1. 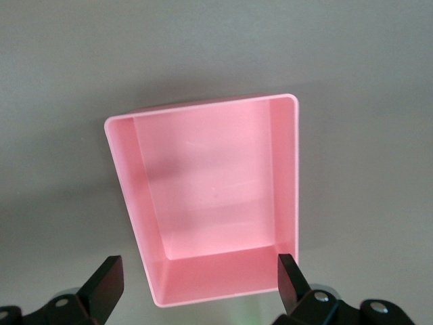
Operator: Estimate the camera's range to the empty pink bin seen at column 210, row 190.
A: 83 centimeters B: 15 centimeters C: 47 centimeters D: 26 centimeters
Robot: C
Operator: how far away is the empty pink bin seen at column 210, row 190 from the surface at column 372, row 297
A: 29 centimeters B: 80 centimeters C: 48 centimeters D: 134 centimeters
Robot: C
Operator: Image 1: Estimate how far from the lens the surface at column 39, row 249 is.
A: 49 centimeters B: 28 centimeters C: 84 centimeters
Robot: A
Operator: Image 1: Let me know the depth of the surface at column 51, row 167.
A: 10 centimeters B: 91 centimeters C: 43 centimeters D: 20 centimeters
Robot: C
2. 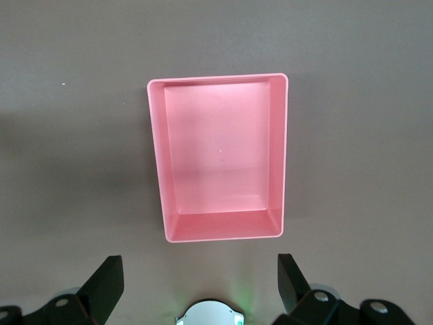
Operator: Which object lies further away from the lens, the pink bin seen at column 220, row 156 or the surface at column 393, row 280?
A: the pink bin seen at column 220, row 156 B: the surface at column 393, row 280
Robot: B
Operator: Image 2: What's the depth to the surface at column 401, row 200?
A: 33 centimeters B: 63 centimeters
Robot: B
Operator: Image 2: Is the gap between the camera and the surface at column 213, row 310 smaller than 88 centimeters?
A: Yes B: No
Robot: A
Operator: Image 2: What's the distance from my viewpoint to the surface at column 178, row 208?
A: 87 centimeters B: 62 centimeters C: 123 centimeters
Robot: B
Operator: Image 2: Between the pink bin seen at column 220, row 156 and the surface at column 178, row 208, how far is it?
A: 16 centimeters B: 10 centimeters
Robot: A
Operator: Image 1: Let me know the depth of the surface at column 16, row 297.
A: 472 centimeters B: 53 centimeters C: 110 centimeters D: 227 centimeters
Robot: B
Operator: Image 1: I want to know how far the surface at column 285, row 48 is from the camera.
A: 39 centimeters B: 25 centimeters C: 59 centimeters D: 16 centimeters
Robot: A
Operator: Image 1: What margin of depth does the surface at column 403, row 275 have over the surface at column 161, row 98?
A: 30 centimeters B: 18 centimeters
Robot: B
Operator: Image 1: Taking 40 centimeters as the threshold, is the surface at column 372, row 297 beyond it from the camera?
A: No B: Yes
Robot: B
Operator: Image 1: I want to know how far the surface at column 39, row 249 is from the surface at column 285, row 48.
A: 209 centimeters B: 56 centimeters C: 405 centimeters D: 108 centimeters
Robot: B
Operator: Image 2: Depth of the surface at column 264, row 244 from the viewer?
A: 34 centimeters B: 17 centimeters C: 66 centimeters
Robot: C
